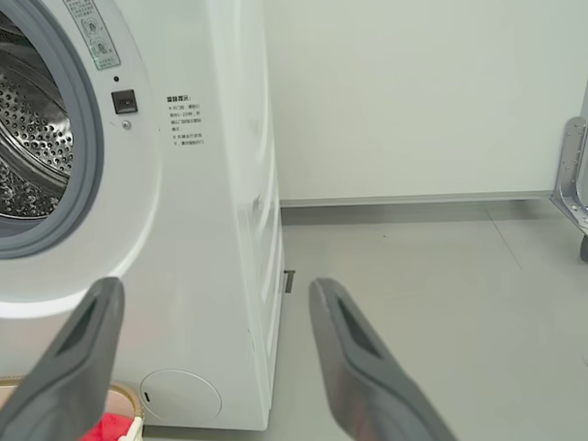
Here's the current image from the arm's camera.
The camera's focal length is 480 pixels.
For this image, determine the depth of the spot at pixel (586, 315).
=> Maybe 34.0 inches.
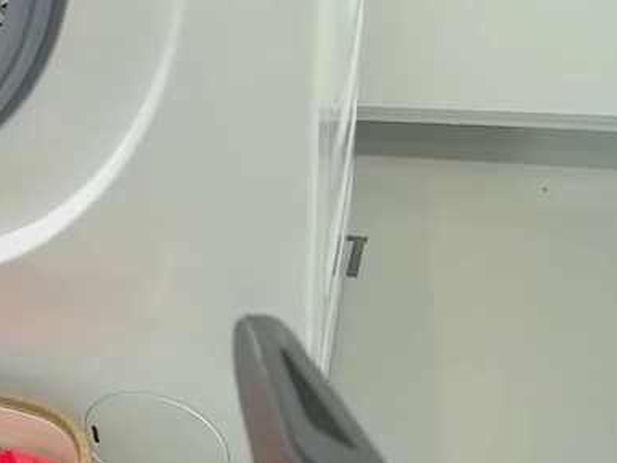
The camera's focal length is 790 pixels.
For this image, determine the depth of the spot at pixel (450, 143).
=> Maybe 47.5 inches.
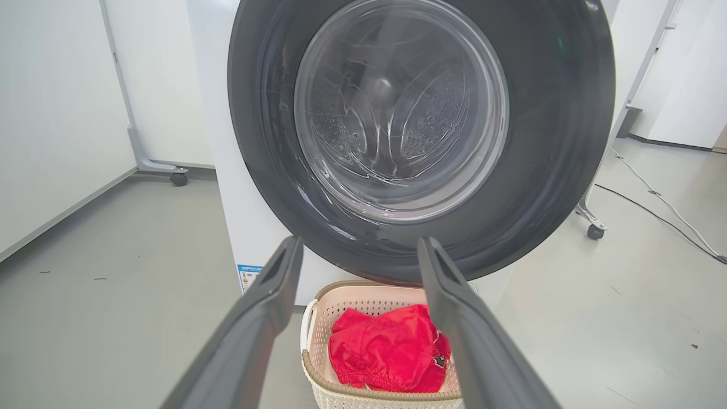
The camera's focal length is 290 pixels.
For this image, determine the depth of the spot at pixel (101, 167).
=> Maybe 38.1 inches.
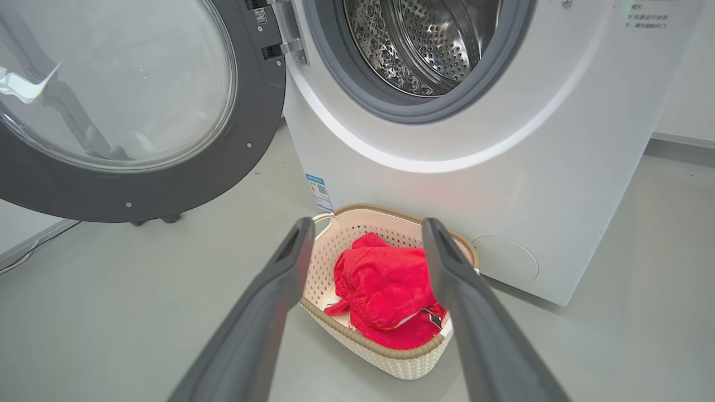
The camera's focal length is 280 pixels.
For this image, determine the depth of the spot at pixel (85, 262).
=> Maybe 31.0 inches.
